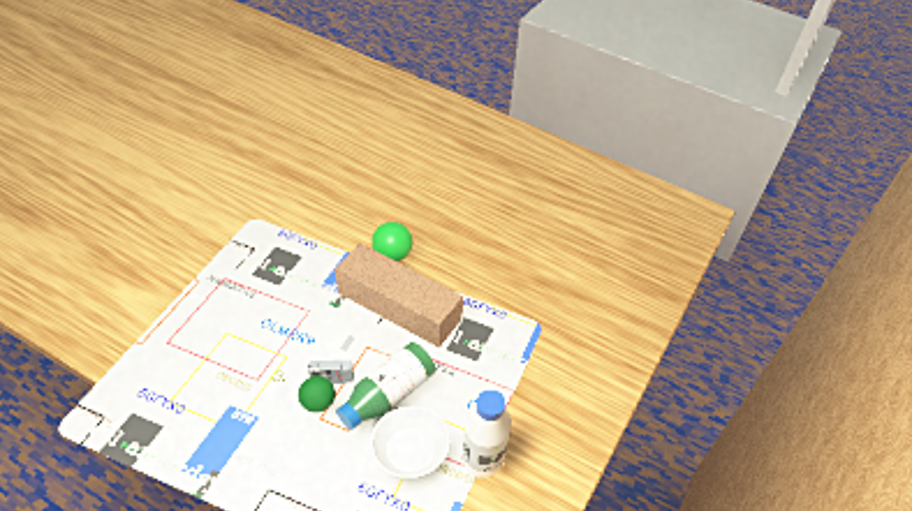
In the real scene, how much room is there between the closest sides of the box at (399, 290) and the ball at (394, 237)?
14mm
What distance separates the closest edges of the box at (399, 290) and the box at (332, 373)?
89mm
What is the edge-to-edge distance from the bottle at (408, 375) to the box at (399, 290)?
32mm
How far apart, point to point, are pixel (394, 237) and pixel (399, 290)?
92mm
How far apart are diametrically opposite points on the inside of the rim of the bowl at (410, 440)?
83mm
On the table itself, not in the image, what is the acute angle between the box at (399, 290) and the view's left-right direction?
33 deg
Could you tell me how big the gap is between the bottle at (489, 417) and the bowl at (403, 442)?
15mm
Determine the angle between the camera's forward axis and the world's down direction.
42 deg
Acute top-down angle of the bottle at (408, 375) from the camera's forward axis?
43 deg
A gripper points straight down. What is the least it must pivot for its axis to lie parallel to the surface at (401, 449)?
89 deg
